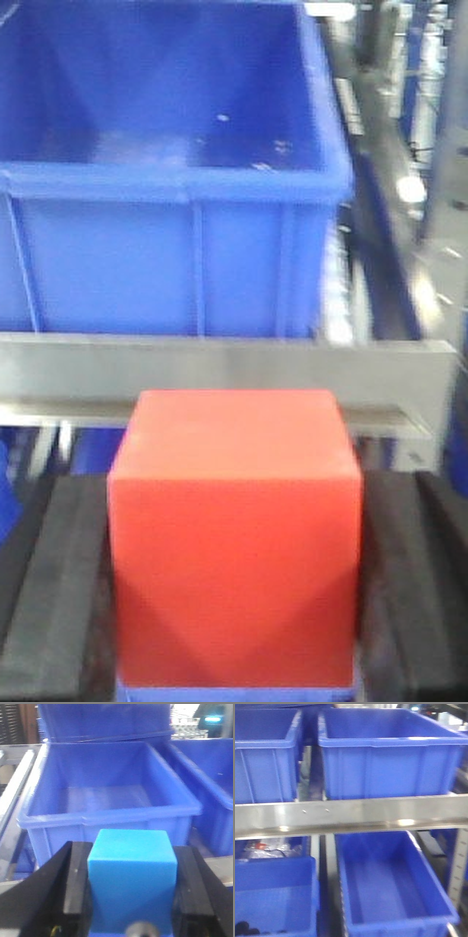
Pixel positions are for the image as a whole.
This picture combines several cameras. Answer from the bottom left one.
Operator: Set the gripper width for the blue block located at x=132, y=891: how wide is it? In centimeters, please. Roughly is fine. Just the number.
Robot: 3
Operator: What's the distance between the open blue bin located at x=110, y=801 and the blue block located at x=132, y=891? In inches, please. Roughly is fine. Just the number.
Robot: 29
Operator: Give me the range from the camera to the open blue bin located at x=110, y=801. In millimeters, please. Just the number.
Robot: 829
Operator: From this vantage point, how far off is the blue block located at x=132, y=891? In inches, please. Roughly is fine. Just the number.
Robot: 4
